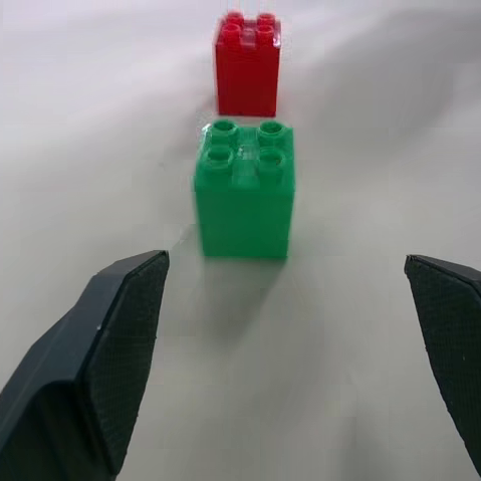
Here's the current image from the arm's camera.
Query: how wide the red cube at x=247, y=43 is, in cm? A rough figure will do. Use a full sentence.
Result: The estimated width of the red cube at x=247, y=43 is 3 cm.
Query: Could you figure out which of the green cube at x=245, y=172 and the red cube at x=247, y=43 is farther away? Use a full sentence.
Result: Between the green cube at x=245, y=172 and the red cube at x=247, y=43, the greater distance from the camera belongs to the red cube.
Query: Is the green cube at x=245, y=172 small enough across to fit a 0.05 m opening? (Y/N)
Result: Y
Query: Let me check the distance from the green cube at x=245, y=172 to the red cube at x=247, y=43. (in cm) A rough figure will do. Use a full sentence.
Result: distance from the green cube at x=245, y=172 to the red cube at x=247, y=43 is roughly 10 cm
